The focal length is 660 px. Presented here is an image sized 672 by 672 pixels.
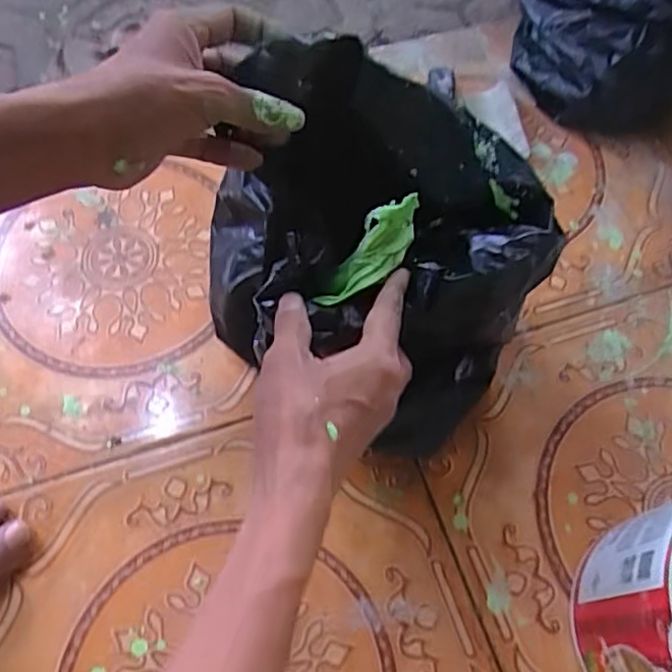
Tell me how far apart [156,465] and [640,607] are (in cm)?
37.7

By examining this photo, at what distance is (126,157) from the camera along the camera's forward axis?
1.153 ft

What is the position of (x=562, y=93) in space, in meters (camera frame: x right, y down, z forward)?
(0.255, -0.273, 0.748)

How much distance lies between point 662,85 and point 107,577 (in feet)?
2.369

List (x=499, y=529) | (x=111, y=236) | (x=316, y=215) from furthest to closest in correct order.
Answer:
1. (x=111, y=236)
2. (x=499, y=529)
3. (x=316, y=215)

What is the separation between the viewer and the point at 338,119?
0.440 metres

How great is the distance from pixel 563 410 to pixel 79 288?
18.24 inches

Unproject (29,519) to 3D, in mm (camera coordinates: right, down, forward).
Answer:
(-248, 149, 537)

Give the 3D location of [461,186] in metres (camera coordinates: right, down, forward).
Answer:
(0.087, -0.103, 0.460)

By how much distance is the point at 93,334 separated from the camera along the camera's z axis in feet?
2.014

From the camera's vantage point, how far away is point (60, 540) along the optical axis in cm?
53.2

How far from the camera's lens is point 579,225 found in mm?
692

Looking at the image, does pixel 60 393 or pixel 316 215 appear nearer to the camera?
pixel 316 215

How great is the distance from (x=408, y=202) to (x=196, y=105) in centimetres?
13.2

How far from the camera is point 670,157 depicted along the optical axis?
75.0 cm

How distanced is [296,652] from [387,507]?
13.1 centimetres

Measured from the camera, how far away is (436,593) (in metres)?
0.528

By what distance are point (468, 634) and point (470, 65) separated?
634 mm

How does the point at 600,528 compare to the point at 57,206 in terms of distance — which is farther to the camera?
the point at 57,206

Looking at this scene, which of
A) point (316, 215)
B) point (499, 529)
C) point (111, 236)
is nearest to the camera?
point (316, 215)

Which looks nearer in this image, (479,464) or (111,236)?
(479,464)

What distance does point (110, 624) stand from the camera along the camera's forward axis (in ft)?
1.664

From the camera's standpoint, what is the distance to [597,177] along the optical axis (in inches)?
28.53
